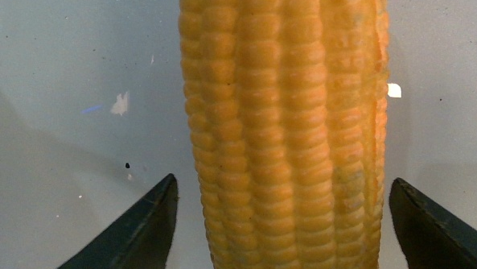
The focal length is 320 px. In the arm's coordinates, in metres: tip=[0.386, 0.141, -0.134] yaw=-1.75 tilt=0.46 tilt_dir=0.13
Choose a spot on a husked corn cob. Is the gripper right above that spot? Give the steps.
Husked corn cob: pixel (285, 120)
Where the gripper would land: (282, 187)
Offset right in the image ~ 0.002 m
Offset up in the image ~ 0.025 m
Image right, in the arm's axes = (cos(yaw), sin(yaw)) = (cos(-1.75), sin(-1.75)) = (-0.178, -0.984)
Image up, in the arm's axes = (-sin(yaw), cos(yaw)) = (0.984, -0.178)
Move = offset right * image right + offset up * image up = 0.002 * (-0.178, -0.984) + 0.025 * (0.984, -0.178) = (0.024, -0.006) m
Goal = tip + move = (0.386, 0.141) + (0.024, -0.006) = (0.410, 0.135) m
Distance to move = sqrt(0.024**2 + (-0.006)**2) = 0.025 m
Lined up (within 0.02 m)? 0.025 >= 0.02, so no
